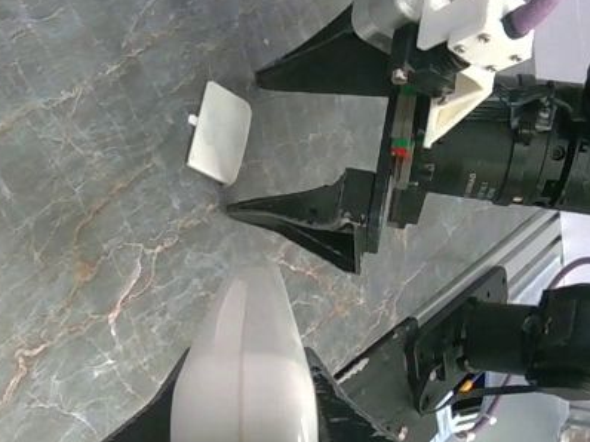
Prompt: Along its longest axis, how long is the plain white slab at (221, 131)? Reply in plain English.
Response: Around 1.9 inches, longest side.

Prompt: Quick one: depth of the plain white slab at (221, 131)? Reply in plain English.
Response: 13.7 inches, roughly.

